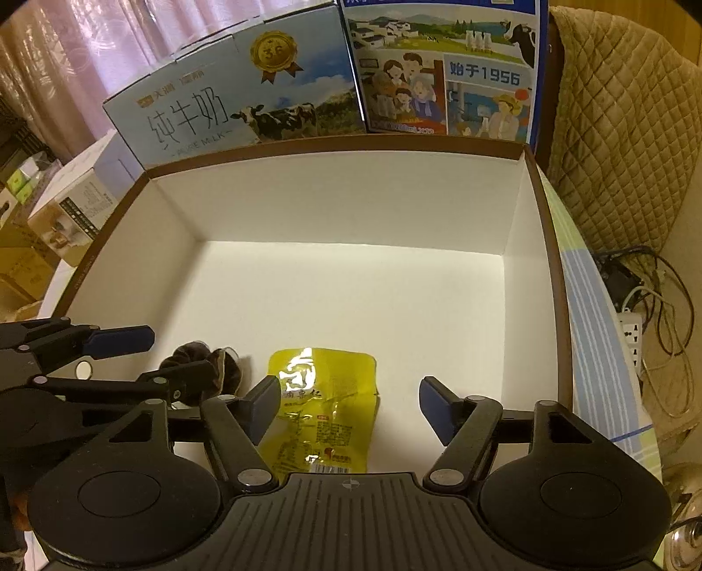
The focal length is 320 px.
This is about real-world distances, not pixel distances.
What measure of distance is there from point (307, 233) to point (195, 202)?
120 mm

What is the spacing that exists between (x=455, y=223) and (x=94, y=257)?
0.310 metres

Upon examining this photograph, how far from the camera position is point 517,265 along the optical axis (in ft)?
0.689

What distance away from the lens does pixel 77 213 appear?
1.105 feet

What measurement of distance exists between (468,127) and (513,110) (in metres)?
0.061

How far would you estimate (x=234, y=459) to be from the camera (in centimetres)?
6.2

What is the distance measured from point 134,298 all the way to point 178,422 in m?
0.257

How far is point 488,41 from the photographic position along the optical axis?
0.217 m

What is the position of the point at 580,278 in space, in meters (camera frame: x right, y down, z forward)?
(0.203, -0.023, 0.238)

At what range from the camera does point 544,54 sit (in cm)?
20.1

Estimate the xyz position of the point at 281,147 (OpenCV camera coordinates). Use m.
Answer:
(-0.052, -0.117, 0.223)

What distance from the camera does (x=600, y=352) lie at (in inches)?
7.97

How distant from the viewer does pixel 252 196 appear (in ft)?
0.889

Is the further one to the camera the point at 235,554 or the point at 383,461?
the point at 383,461

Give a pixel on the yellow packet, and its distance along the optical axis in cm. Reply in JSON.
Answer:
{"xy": [323, 409], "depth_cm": 21.1}

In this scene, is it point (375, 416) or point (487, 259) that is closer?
point (375, 416)

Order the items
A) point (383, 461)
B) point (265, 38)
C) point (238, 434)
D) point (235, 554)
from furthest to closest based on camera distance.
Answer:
point (265, 38) → point (383, 461) → point (238, 434) → point (235, 554)

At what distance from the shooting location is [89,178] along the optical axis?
0.306 m
